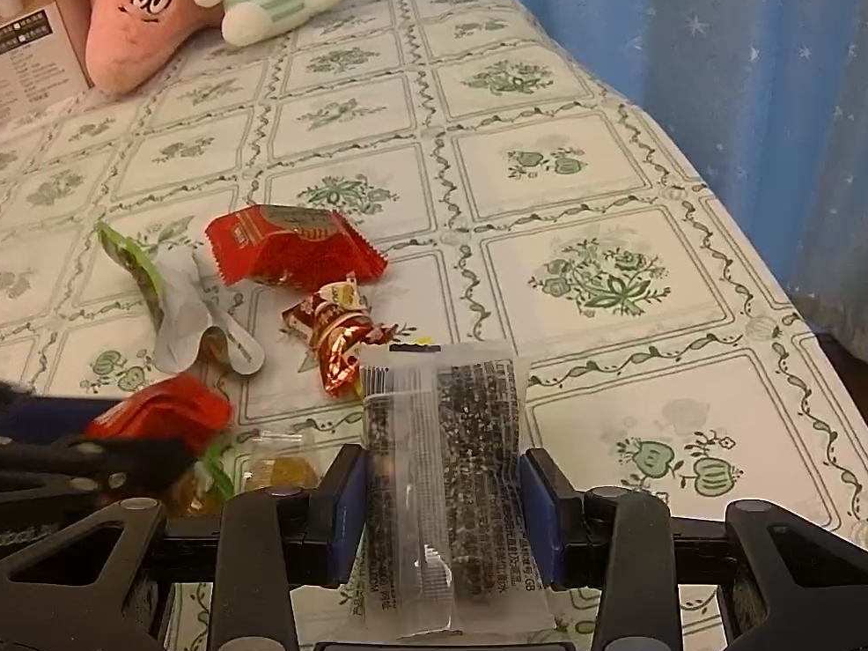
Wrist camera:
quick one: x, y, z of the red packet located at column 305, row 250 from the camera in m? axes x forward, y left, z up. [0.255, 0.054, 0.022]
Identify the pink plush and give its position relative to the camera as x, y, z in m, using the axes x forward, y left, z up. [0.476, 0.251, 0.248]
